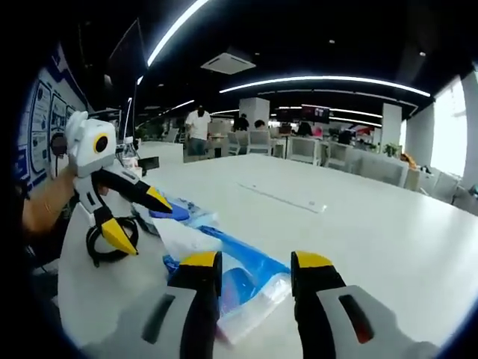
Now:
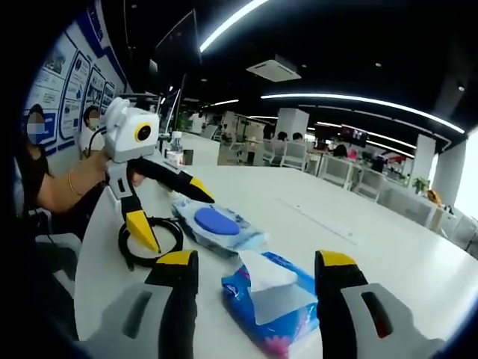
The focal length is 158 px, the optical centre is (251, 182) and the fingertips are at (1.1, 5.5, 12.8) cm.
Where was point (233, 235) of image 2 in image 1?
[184, 220]
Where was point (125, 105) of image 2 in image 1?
[83, 117]
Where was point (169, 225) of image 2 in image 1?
[128, 222]
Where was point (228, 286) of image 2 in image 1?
[169, 264]
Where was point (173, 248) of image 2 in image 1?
[133, 241]
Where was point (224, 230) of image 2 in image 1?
[174, 217]
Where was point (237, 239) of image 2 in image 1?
[186, 222]
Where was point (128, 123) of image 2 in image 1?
[86, 136]
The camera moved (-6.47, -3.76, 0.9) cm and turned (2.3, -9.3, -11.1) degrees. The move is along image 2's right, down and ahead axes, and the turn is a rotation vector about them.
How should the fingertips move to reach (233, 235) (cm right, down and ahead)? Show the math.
Same point in image 1: (184, 220)
Lens distortion: too large to triangulate
Depth by eye ≈ 29.0 cm
Right of the camera ≈ -3.5 cm
Down from the camera ≈ 10.1 cm
Offset = (right, down, depth) − fingertips = (-3.5, 10.1, 29.0) − (1.1, 5.5, 12.8) = (-4.6, 4.6, 16.2) cm
Between the fingers? no
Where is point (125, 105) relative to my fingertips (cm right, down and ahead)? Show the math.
Same point in image 1: (83, 117)
Lens distortion: too large to triangulate
Depth by eye ≈ 13.9 cm
Right of the camera ≈ -16.5 cm
Down from the camera ≈ -10.2 cm
Offset = (right, down, depth) − fingertips = (-16.5, -10.2, 13.9) − (1.1, 5.5, 12.8) = (-17.6, -15.7, 1.1) cm
Between the fingers? no
